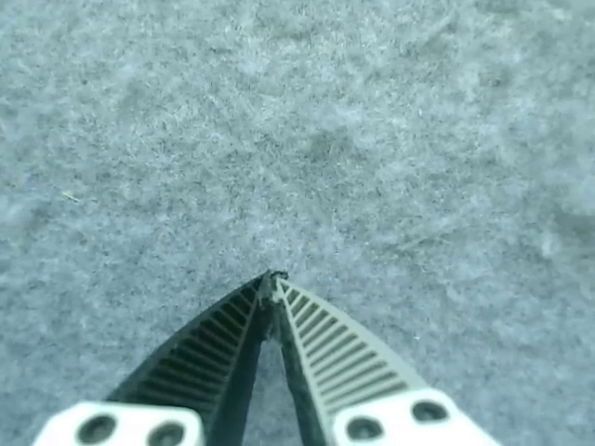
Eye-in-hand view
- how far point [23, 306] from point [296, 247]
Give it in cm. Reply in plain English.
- The vector from point [23, 306] to point [296, 247] has a length of 9.0 cm.
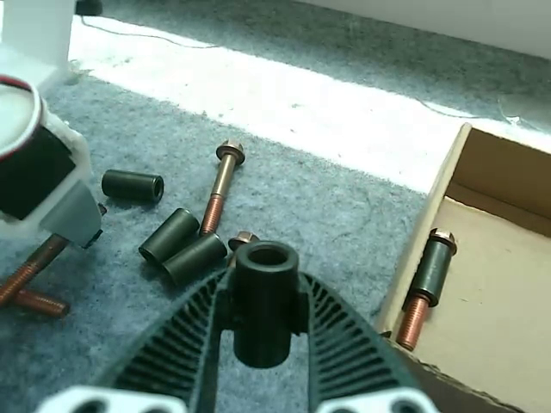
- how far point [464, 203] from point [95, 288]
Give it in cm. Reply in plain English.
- The vector from point [464, 203] to point [95, 288] has a length of 23.9 cm.
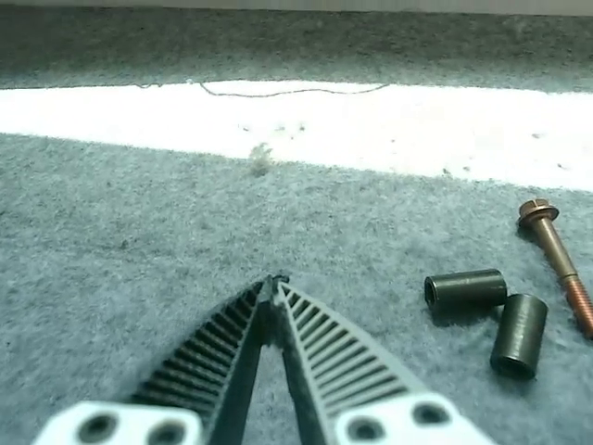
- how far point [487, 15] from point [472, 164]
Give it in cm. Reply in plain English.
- The vector from point [487, 15] to point [472, 164] has a length of 20.9 cm.
